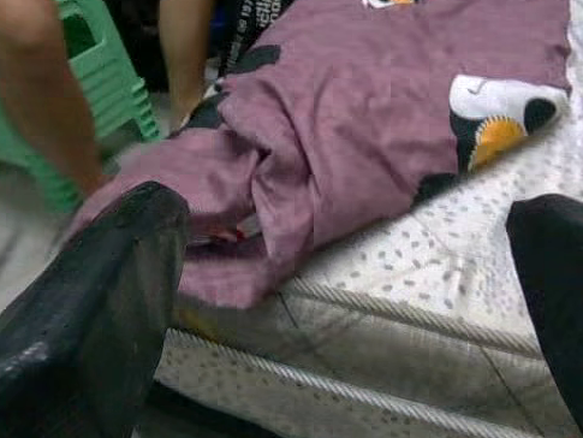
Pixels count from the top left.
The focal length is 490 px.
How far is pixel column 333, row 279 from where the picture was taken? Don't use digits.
thirty-eight centimetres
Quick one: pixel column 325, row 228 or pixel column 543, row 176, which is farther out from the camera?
pixel column 543, row 176
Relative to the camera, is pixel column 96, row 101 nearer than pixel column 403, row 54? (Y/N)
N
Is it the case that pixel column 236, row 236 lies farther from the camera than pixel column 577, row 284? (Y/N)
Y
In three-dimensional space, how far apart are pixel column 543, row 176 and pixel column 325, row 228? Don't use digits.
twenty-four centimetres
